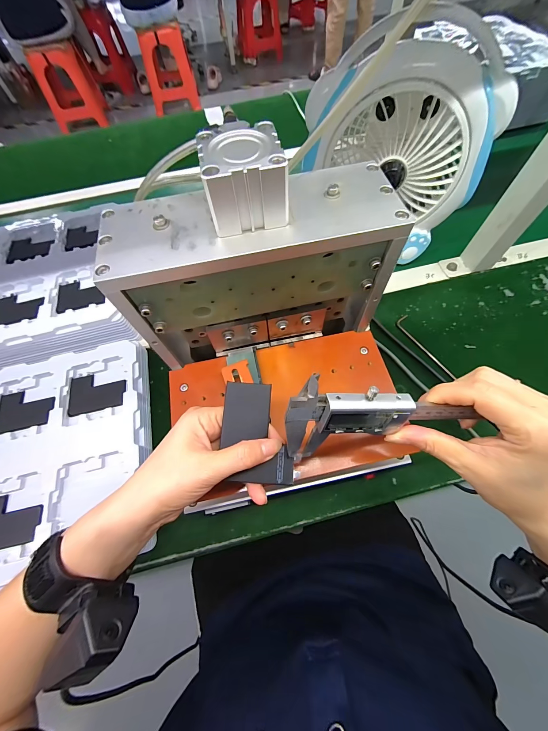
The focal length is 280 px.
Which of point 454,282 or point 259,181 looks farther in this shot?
point 454,282

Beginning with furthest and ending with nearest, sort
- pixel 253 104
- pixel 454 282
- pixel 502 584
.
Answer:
1. pixel 253 104
2. pixel 454 282
3. pixel 502 584

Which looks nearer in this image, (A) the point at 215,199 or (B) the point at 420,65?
(A) the point at 215,199

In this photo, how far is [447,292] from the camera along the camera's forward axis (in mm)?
469

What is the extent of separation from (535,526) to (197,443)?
0.239 meters

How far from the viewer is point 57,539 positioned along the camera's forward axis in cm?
19.5

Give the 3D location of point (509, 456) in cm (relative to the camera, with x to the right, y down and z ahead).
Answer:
(14.8, 5.7, 17.3)

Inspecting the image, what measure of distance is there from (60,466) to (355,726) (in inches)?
14.55

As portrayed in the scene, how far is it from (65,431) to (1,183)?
85.5cm

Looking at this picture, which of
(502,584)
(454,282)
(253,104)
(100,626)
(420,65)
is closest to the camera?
(100,626)

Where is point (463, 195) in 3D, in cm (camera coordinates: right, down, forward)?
(28.0, -25.1, 40.5)

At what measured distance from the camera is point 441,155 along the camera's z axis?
36.1 centimetres

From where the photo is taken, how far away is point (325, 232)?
7.69 inches

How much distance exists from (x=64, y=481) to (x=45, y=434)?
0.220 ft

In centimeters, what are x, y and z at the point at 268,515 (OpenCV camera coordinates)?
(-0.6, 18.2, 33.4)

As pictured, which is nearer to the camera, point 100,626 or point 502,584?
point 100,626

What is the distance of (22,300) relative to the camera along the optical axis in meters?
0.432

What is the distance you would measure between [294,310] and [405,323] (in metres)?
0.258

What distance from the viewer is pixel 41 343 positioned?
39.5cm

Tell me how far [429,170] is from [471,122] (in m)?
0.058

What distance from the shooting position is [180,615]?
498 millimetres

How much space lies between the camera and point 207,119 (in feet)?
2.568

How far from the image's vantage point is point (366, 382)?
0.285 metres
